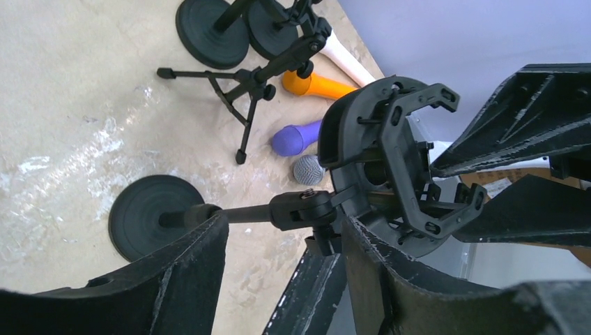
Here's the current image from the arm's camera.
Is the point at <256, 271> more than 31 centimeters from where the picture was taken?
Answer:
yes
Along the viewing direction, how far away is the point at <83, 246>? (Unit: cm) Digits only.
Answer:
30.8
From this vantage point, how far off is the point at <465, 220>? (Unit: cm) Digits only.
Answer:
16.6
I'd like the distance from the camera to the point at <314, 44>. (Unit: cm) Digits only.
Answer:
28.0
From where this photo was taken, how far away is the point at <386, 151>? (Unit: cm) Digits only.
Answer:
14.9
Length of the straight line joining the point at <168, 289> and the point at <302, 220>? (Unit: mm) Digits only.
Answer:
87
